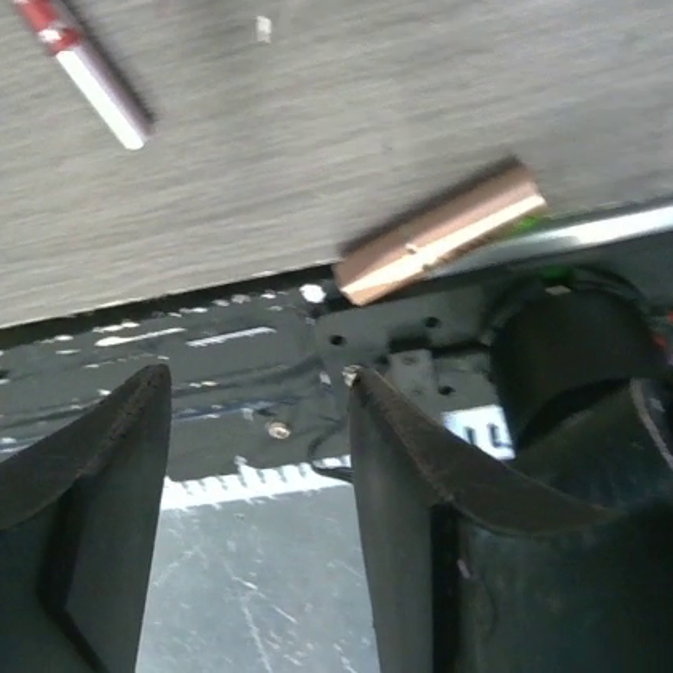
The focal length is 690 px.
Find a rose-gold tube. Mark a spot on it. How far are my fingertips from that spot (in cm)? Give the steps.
Where the fingertips would meet: at (255, 382), depth ≈ 14.9 cm
Rose-gold tube: at (397, 257), depth ≈ 26.9 cm
Forward = object depth − fingertip depth = 26.9 − 14.9 = 12.0 cm
Right of the fingertips ≈ 5.3 cm
Down from the fingertips ≈ -3.4 cm
Total distance = √(forward² + right² + down²) = √(12.0² + 5.3² + (-3.4)²) = 13.6 cm
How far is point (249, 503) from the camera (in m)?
0.386
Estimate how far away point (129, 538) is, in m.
0.103
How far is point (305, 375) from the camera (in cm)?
32.0
